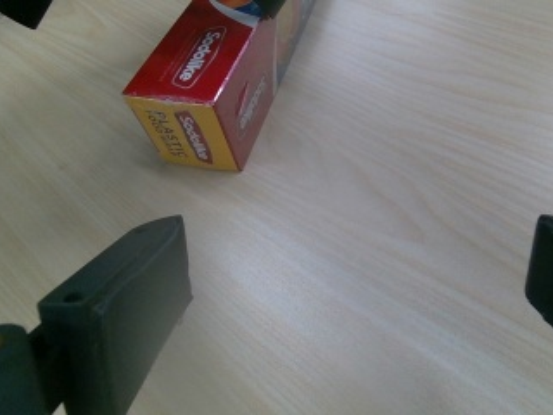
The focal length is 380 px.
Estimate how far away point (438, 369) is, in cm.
15.6
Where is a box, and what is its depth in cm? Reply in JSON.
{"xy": [199, 90], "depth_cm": 18.4}
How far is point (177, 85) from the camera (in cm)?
18.7
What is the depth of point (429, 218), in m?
0.195
